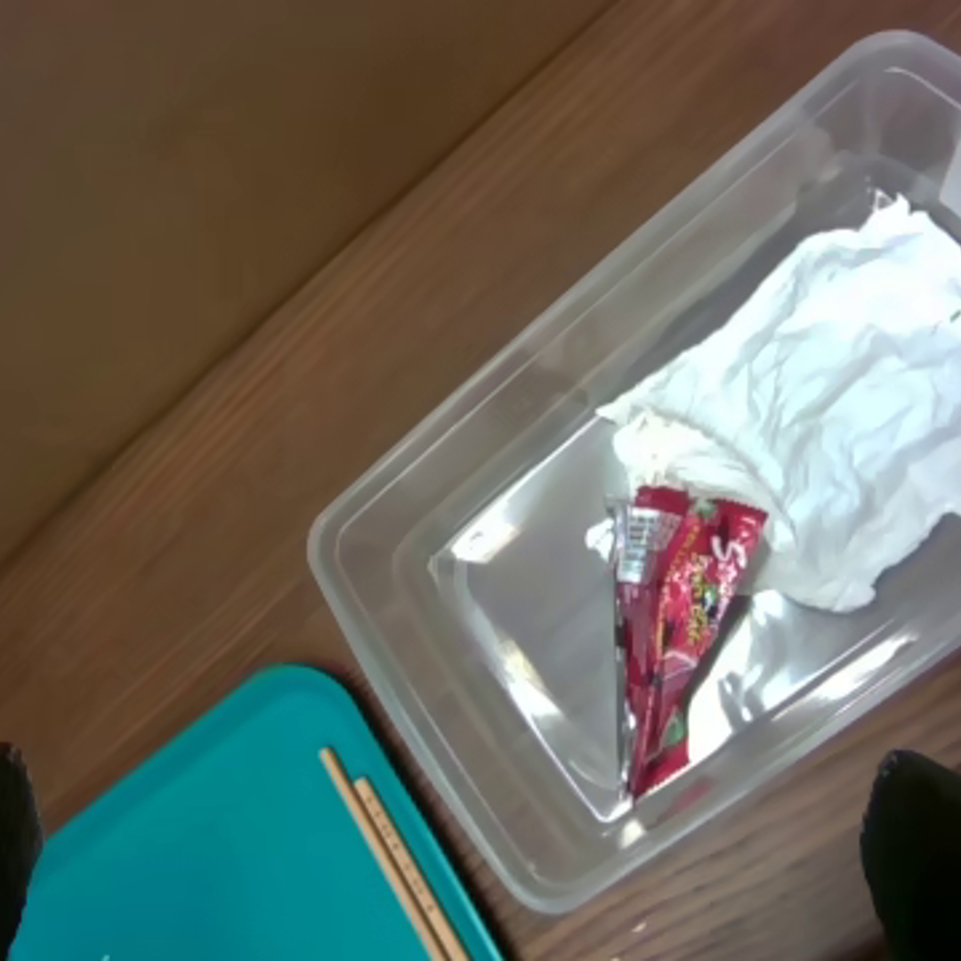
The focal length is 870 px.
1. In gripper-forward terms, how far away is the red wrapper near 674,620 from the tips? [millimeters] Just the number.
232
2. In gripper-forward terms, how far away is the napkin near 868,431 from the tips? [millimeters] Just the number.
272
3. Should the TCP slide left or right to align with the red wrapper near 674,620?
right
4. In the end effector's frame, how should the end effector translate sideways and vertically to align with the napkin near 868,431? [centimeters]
17.8 right / 6.4 down
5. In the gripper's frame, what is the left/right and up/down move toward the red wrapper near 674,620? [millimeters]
93 right / 133 down
